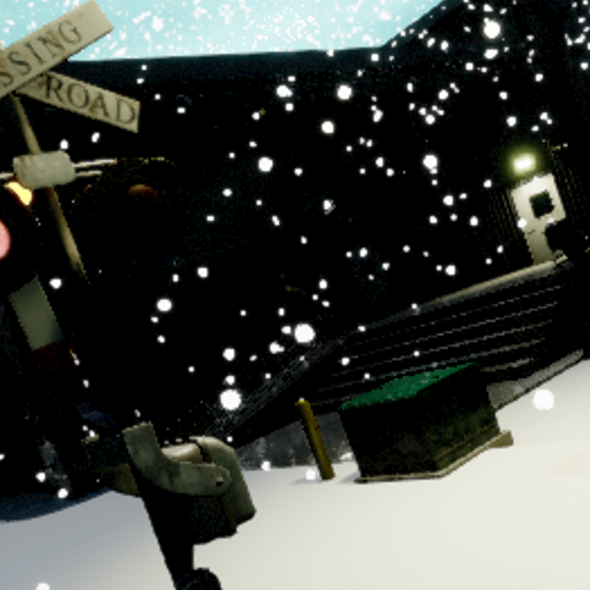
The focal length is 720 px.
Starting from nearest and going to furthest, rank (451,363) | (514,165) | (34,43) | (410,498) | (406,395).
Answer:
(34,43)
(410,498)
(406,395)
(451,363)
(514,165)

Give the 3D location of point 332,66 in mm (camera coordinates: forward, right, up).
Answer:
(25634, 1198, 7569)

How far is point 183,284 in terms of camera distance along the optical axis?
20.9 metres

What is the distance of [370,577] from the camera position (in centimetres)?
596

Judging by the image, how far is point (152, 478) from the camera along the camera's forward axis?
4.71 m

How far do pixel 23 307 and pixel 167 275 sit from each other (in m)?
16.0

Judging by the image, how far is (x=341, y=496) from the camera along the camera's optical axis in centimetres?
897

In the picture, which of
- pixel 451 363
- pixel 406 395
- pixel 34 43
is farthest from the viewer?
pixel 451 363

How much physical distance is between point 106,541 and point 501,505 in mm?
6835

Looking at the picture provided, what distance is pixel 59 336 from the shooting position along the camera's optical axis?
494cm

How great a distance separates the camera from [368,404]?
8985mm

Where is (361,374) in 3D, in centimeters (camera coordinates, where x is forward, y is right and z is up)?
(1763, 160, -206)

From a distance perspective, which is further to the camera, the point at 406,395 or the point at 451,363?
the point at 451,363

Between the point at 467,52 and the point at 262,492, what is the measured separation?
979 inches

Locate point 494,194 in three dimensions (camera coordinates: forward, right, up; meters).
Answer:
(23.20, 6.15, 2.95)

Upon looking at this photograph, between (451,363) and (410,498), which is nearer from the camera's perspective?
(410,498)

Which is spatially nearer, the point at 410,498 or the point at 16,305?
the point at 16,305

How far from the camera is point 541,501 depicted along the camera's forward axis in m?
6.43

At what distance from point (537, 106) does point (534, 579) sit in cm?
1893

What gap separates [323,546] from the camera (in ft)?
23.7

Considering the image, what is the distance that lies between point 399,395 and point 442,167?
17.0 meters

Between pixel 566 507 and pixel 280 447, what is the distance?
359 inches

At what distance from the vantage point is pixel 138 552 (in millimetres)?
9542
